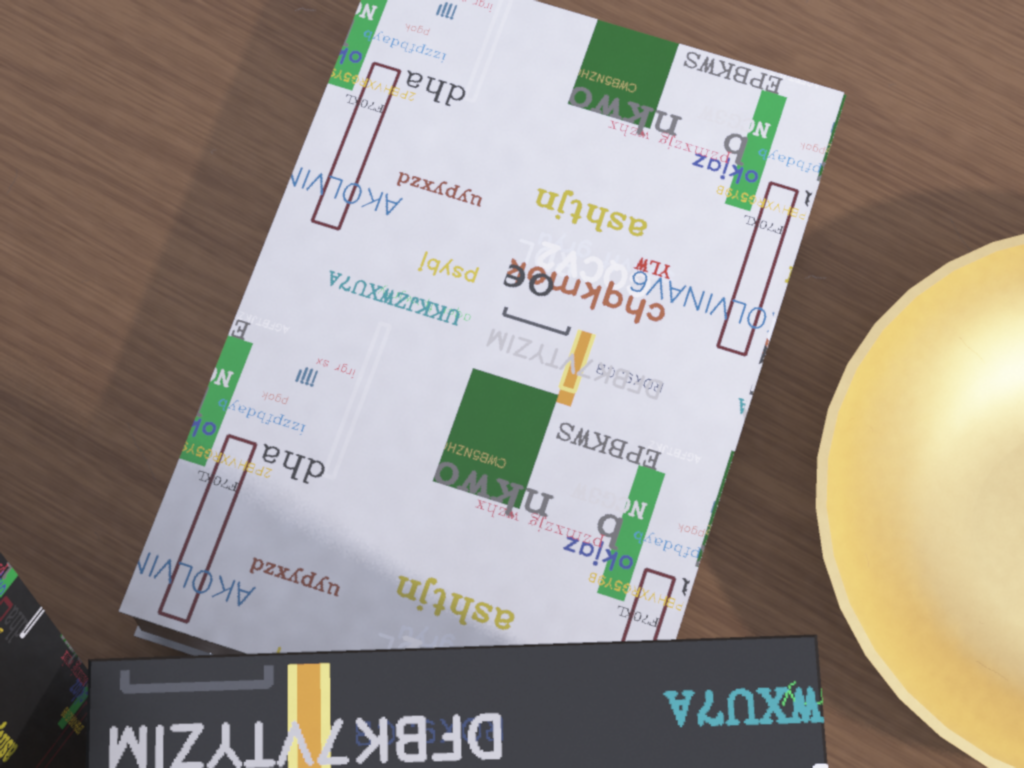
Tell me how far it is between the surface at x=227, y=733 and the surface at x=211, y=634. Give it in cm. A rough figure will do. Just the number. 18
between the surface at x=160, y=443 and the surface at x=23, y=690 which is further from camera surface at x=160, y=443
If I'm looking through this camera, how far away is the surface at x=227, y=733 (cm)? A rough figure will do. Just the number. 49
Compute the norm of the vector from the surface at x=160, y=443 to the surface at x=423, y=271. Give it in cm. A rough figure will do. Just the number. 10
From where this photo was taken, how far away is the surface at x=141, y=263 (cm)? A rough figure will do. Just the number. 74
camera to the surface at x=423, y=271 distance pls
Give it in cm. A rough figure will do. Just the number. 70
